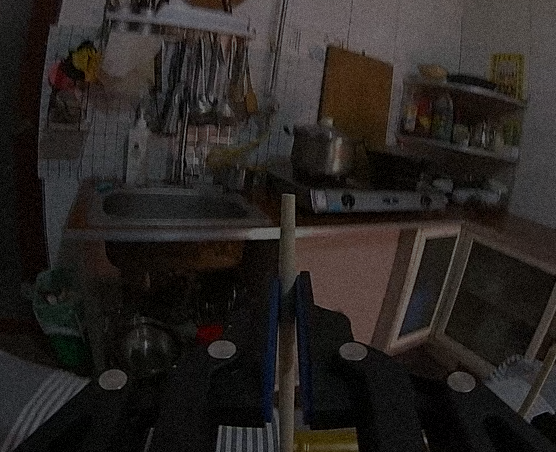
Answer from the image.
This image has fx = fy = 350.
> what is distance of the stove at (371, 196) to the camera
about 1.214 m
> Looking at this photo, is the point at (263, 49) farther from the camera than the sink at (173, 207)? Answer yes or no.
yes
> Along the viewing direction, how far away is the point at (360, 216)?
about 1.190 m
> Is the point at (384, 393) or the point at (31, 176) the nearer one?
the point at (384, 393)
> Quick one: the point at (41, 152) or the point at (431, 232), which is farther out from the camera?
the point at (431, 232)
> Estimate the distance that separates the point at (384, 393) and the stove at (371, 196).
about 1.198 m
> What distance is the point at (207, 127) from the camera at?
about 1.331 m
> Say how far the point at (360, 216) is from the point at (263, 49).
about 0.824 m
